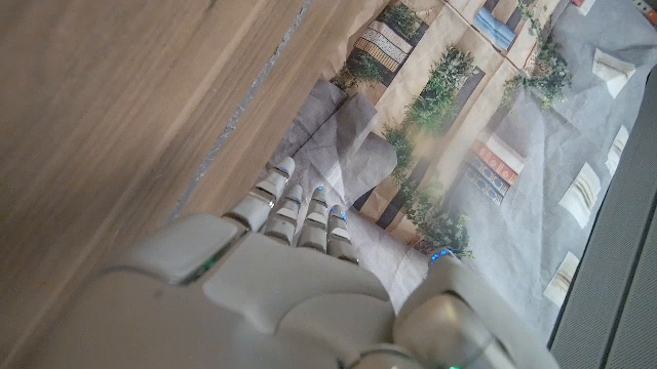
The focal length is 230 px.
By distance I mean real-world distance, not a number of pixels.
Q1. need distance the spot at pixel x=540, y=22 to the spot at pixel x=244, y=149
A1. Roughly 33.9 in.

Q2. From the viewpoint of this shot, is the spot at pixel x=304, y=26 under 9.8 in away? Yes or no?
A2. No.

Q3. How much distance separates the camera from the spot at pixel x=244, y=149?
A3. It's 13.9 in away.

